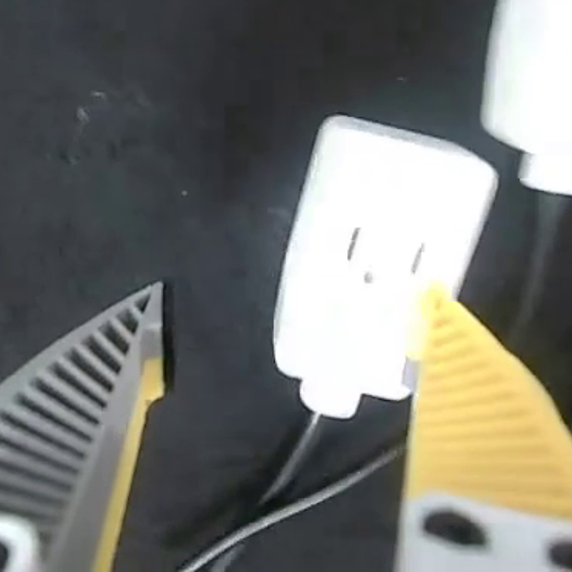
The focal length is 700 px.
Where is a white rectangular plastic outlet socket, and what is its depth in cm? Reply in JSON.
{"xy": [394, 202], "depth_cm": 11.4}
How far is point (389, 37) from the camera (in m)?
0.124
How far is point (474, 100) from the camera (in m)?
0.127
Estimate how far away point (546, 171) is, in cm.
11.9
